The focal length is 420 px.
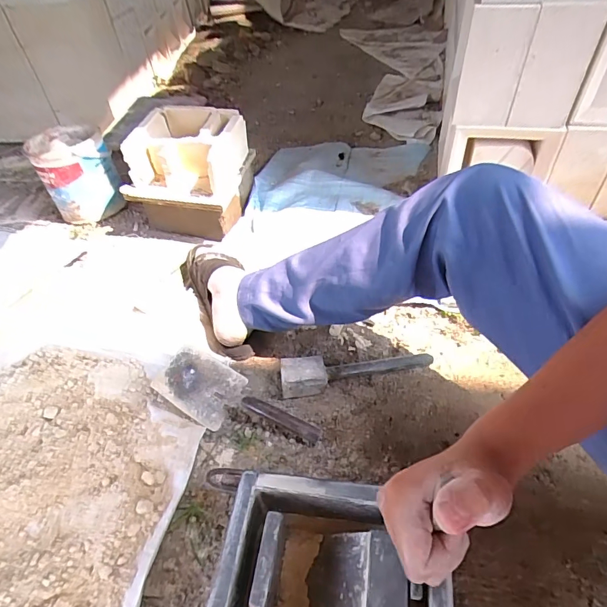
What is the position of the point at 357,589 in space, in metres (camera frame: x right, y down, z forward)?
(0.057, 0.303, 0.450)

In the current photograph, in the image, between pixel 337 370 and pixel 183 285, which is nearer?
pixel 337 370

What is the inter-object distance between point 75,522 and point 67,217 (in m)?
0.743

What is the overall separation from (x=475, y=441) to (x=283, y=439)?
396 millimetres

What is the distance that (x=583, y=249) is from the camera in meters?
0.439

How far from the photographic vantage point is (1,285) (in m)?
0.923

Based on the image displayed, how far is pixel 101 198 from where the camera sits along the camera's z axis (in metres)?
1.041

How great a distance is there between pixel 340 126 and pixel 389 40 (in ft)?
2.763

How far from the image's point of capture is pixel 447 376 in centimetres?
73.0

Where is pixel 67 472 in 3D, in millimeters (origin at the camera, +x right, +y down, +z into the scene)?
(-355, 253, 637)

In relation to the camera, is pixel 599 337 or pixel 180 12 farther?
pixel 180 12

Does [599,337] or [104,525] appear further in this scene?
[104,525]

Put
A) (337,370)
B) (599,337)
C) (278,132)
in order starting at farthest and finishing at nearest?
(278,132) > (337,370) > (599,337)

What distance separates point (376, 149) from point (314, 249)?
0.652 meters

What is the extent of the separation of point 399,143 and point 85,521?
1134mm

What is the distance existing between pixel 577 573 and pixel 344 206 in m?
0.801

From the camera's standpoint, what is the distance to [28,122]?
134.4cm

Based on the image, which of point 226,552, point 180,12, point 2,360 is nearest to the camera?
point 226,552

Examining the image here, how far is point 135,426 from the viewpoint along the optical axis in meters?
0.690

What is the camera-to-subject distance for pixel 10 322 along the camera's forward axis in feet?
2.821

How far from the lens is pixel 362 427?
673 millimetres

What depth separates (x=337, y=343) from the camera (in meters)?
0.786

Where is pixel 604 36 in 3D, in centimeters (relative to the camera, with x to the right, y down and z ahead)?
(52.2, -46.3, 73.4)
